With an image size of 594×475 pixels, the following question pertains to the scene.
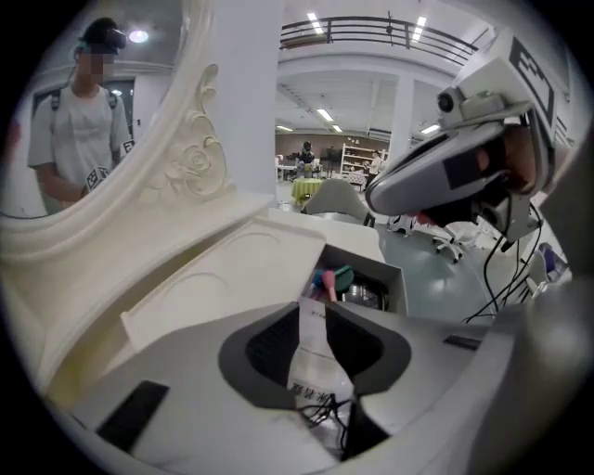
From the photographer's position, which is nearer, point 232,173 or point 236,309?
point 236,309

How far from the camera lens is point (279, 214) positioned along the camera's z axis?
0.46m

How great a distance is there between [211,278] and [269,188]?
491mm

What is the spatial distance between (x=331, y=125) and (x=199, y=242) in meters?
4.95

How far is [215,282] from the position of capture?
133 millimetres

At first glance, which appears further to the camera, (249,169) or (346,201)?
(346,201)

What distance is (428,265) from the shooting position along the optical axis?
51.60 inches

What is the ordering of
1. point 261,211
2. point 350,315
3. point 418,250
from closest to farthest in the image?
point 350,315
point 261,211
point 418,250

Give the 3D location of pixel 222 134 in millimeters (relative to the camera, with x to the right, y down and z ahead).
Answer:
(-199, -242, 271)

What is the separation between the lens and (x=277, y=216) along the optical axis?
0.45m

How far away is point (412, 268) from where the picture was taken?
129.2 cm

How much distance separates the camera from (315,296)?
0.596 feet

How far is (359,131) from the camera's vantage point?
12.172 ft

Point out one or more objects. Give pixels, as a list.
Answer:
- white packet (316, 372)

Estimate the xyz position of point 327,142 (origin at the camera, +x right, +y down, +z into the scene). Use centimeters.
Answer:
(73.3, -290.2, 394.3)

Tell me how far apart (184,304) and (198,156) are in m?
0.28

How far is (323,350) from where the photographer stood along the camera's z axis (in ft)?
0.41

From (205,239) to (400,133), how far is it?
2472 mm
